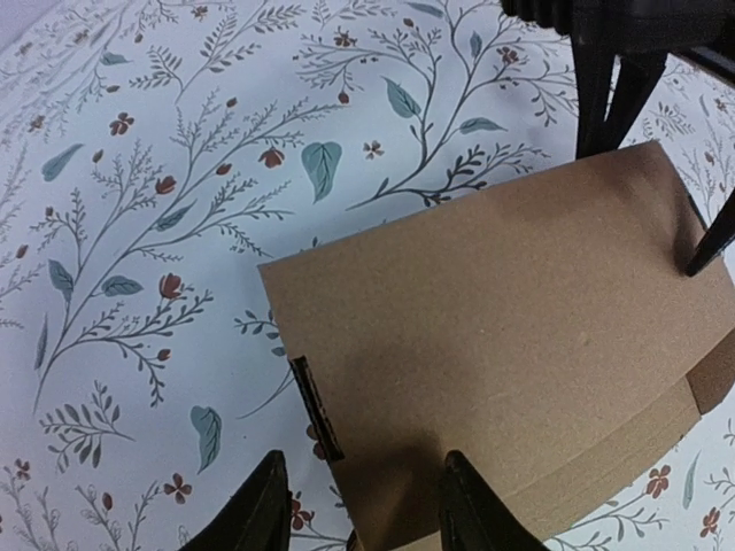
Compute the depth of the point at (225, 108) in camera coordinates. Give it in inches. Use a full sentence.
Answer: The estimated depth of the point at (225, 108) from the camera is 7.5 inches.
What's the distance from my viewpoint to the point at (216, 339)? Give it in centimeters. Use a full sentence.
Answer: Along the camera's viewing axis, the point at (216, 339) is 15.4 centimeters out.
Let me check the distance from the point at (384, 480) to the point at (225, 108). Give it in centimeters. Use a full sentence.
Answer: The distance separating the point at (384, 480) and the point at (225, 108) is roughly 19.1 centimeters.
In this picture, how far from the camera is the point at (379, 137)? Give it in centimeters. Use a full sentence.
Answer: From where the picture was taken, the point at (379, 137) is about 18.9 centimeters away.
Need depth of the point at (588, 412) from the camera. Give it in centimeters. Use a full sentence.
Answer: Looking through the camera, the point at (588, 412) is about 10.1 centimeters away.
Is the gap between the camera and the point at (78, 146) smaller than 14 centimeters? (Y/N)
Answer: N.
